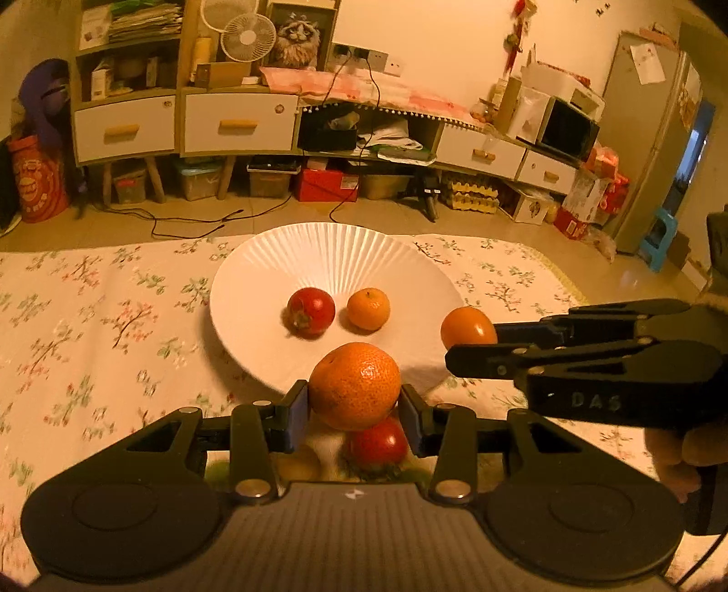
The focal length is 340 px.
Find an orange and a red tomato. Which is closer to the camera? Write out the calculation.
Orange: at (355, 385), depth ≈ 13.6 cm
Red tomato: at (312, 309), depth ≈ 26.1 cm
Comparison: 13.6 < 26.1
Closer to the camera: orange
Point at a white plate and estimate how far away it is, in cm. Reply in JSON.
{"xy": [340, 260], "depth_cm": 33.6}
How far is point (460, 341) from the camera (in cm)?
18.4
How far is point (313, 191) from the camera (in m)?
1.179
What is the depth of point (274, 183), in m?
1.139
